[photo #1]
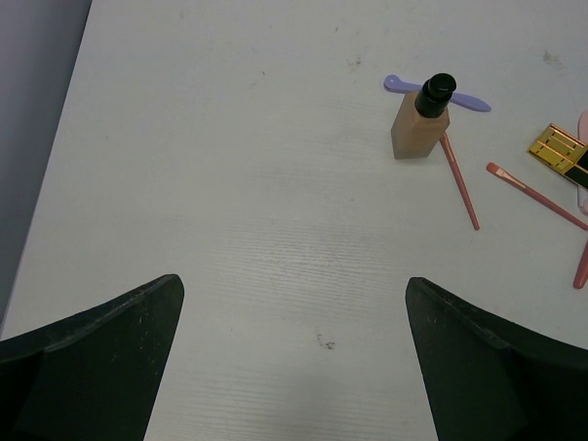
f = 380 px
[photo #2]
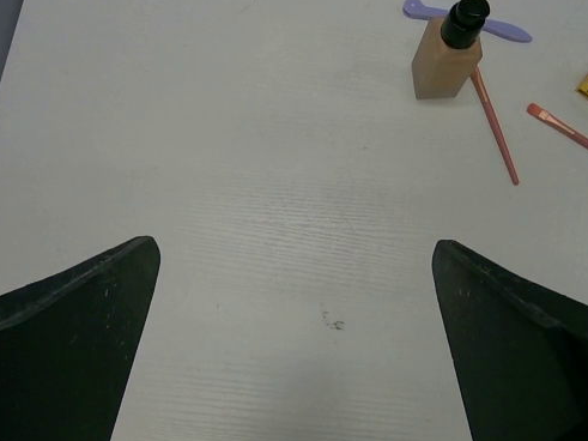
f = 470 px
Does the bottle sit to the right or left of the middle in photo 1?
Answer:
Right.
